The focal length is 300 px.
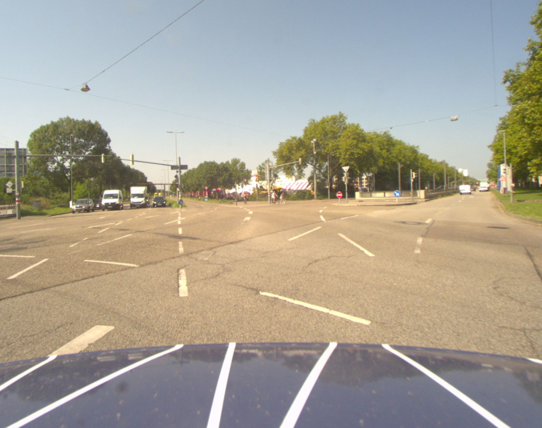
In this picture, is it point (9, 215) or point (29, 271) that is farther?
point (9, 215)

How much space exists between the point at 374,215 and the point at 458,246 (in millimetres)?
8671

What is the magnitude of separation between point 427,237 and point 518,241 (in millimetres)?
2348

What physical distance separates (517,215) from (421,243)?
1050 centimetres

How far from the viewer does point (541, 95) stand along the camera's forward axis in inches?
922

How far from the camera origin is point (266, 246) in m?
8.45

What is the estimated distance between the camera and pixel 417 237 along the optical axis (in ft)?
33.4

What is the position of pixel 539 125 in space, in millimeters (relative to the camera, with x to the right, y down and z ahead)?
(16984, -5797, 21310)

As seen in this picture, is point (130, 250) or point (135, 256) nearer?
point (135, 256)

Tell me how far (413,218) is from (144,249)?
13574 millimetres

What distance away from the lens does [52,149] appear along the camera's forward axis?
114ft

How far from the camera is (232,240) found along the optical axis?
9317mm

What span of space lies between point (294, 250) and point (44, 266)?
596cm

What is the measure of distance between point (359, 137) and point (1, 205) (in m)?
53.8

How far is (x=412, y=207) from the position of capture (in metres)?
26.1

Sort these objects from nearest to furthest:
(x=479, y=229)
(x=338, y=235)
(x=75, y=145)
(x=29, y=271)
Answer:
(x=29, y=271), (x=338, y=235), (x=479, y=229), (x=75, y=145)

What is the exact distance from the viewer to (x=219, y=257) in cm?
715

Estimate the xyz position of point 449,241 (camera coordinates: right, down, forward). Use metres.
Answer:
(5.08, 0.75, 9.56)

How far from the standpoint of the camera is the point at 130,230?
1169cm

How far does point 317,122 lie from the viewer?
206 feet

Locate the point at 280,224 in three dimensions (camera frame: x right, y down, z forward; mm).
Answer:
(320, 427, 12819)

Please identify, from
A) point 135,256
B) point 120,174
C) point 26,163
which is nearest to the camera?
point 135,256

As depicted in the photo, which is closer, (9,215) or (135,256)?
(135,256)
